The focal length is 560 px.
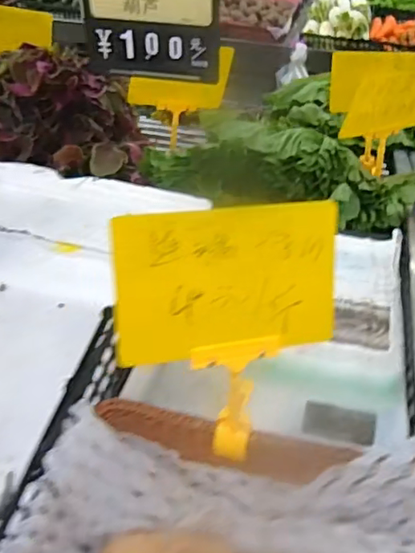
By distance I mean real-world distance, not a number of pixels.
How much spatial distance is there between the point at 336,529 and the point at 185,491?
16.3 centimetres

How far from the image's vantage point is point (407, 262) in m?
0.832

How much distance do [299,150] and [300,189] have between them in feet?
0.231

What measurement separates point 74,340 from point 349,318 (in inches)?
15.24

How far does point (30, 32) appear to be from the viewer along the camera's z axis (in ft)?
4.859

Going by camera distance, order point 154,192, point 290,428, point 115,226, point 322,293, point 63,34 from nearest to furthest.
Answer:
point 115,226 < point 322,293 < point 290,428 < point 154,192 < point 63,34

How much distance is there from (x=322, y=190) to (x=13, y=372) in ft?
1.877

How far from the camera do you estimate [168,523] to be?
2.075 ft

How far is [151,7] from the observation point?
0.838m

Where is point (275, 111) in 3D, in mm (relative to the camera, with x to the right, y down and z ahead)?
(186, -452, 1465)

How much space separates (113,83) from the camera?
1.137 metres

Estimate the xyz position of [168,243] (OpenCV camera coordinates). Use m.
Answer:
(-0.033, -0.031, 0.497)

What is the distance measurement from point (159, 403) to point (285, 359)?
17.6 centimetres

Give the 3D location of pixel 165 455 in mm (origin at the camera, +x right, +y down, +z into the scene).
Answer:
(-46, 202, 685)

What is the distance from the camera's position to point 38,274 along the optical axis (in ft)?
2.759

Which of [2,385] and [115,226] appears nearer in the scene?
[115,226]

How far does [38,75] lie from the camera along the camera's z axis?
3.429 feet

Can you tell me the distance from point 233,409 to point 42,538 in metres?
0.218

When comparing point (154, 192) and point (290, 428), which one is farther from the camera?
point (154, 192)

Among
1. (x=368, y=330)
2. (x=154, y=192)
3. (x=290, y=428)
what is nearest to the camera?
(x=290, y=428)

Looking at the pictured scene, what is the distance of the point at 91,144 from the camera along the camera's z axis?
109.0 cm

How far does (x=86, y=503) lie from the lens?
626 millimetres

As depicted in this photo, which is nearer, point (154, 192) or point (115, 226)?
point (115, 226)
